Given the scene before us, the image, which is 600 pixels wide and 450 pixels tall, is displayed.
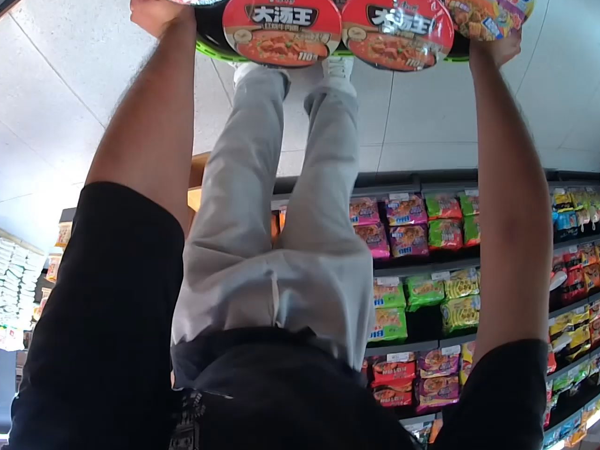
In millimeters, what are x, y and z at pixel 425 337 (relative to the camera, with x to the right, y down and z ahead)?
(634, 543, 1236)

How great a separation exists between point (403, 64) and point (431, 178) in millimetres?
1238

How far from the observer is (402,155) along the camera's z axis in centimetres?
135.3

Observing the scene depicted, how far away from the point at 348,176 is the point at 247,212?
0.821 feet

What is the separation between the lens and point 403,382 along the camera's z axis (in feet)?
3.79

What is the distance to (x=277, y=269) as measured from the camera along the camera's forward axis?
1.637ft

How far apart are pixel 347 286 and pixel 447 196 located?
3.836 ft

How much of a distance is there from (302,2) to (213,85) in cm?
76.0

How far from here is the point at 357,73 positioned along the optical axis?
0.88m

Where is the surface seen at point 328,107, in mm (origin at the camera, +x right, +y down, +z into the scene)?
(88, -333, 765)

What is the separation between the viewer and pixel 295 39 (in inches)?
12.33

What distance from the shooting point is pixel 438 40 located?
0.28m

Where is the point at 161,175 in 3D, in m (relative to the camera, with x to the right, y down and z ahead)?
(-0.105, -0.038, 0.198)

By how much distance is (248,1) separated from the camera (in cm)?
25.5

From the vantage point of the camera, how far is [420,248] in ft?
4.46

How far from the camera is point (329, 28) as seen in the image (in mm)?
292

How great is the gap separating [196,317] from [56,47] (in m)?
1.04
